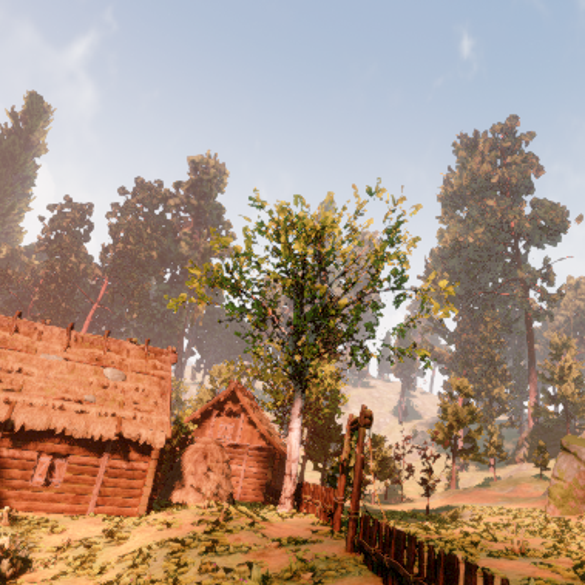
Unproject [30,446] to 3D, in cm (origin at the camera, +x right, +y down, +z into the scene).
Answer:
(-1027, 619, 2163)

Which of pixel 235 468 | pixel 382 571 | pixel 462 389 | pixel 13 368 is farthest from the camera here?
pixel 462 389

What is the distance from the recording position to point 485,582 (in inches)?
264

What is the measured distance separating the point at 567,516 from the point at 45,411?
29.6 metres

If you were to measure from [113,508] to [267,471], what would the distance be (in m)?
15.0

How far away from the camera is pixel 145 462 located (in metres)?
23.2

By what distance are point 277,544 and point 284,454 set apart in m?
22.4

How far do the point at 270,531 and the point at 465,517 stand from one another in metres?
20.4

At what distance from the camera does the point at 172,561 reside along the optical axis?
14.1m

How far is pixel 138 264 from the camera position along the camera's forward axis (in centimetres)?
8399

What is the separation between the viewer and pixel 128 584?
44.3 ft

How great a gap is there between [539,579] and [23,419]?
19.4m

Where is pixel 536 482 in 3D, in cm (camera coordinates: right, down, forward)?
(2366, 1839, 4504)

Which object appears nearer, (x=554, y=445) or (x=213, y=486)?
(x=213, y=486)

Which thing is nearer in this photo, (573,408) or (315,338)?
(315,338)

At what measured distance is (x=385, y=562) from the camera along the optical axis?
1054 cm

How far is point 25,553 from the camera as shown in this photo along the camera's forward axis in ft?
51.8

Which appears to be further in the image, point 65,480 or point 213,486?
point 213,486

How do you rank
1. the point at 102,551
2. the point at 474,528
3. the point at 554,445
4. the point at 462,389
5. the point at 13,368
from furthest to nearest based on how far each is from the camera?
the point at 554,445 > the point at 462,389 > the point at 13,368 > the point at 474,528 > the point at 102,551

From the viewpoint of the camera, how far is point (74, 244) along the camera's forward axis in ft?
270

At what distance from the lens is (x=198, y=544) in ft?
49.3

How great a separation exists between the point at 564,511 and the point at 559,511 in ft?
0.92

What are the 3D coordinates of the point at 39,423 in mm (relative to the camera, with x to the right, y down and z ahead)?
(-9940, 5286, 21645)
